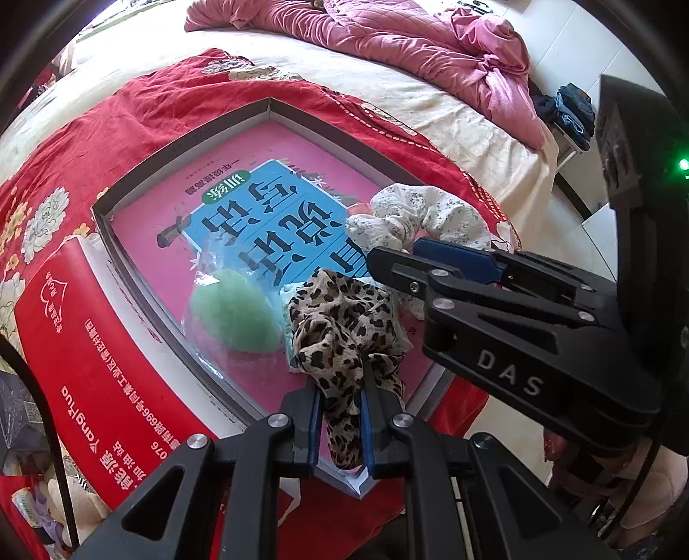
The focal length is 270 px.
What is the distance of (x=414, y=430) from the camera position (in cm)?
7.1

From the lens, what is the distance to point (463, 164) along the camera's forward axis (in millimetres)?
300

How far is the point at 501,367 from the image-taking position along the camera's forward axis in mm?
57

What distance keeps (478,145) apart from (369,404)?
1.457 feet

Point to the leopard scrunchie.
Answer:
(344, 327)

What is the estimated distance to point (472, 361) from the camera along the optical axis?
63 millimetres

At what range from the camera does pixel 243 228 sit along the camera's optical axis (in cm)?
19.4

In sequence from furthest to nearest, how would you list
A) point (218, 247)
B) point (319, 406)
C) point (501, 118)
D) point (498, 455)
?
point (501, 118)
point (218, 247)
point (319, 406)
point (498, 455)

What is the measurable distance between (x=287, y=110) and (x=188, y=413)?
29.3 cm

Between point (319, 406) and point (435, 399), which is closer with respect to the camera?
point (319, 406)

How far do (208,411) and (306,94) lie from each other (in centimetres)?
36.2

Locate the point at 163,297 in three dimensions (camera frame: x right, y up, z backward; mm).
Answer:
(-130, 3, -162)

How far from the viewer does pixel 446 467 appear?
0.183 feet

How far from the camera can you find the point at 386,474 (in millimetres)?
64

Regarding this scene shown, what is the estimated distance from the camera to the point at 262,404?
0.152 meters

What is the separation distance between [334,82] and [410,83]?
0.180 m

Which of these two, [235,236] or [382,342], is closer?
[382,342]

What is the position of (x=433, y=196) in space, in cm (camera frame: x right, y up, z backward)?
(6.6, 7.5, -17.1)
